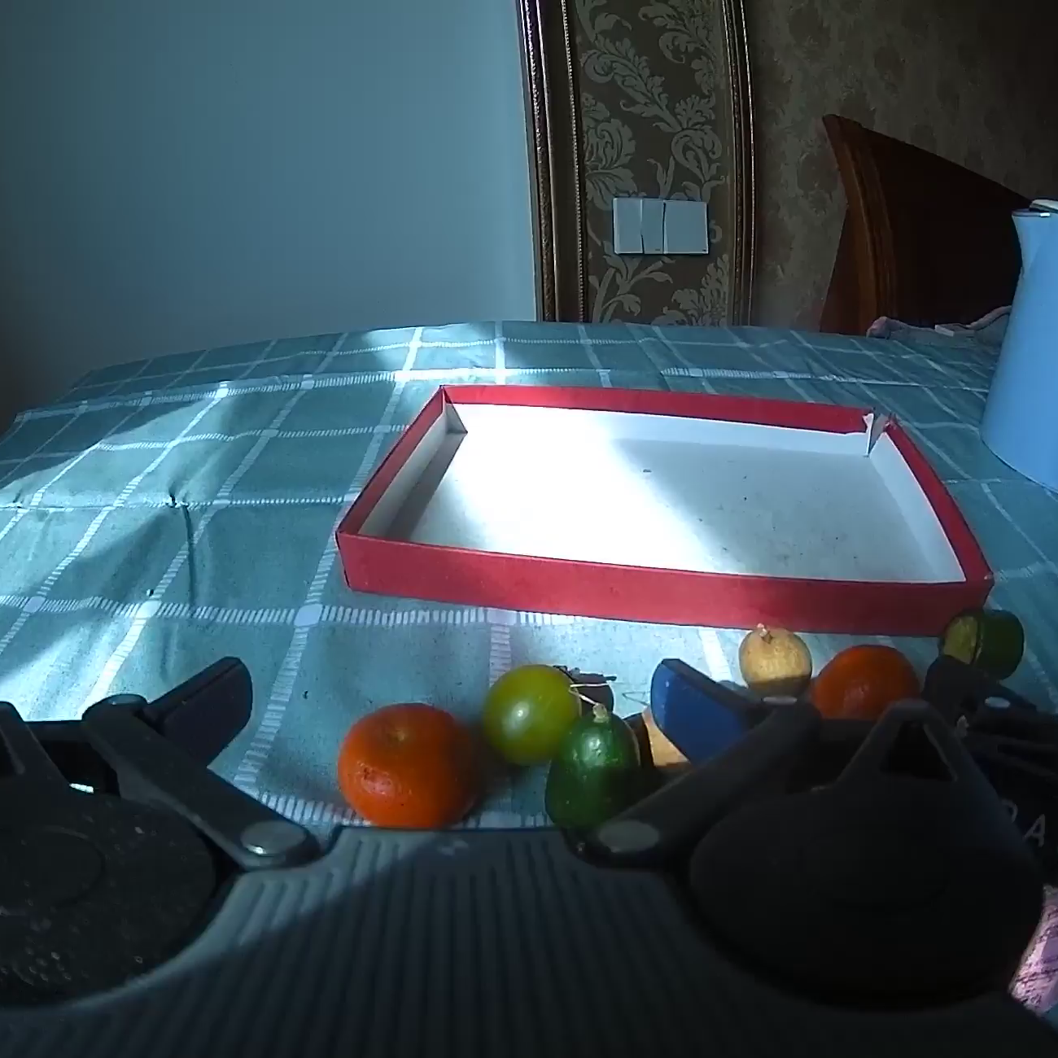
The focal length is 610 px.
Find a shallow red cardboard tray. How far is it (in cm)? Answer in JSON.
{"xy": [542, 516], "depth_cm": 32.7}
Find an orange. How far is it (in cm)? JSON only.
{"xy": [407, 762], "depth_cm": 16.8}
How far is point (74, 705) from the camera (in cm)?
22.4
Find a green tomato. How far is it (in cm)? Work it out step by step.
Position in the image: (533, 703)
Endpoints: (500, 754), (557, 669)
Span in the image = √((557 - 500)² + (754 - 669)²) = 102 px
Actual span ≈ 3.4 cm
Distance from the camera = focal length × actual span / span in the image = 610 × 3.4 / 102 = 20.3 cm
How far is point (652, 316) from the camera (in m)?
0.90
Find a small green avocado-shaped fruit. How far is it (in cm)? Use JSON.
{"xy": [596, 776], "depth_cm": 16.2}
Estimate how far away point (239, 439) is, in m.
0.45
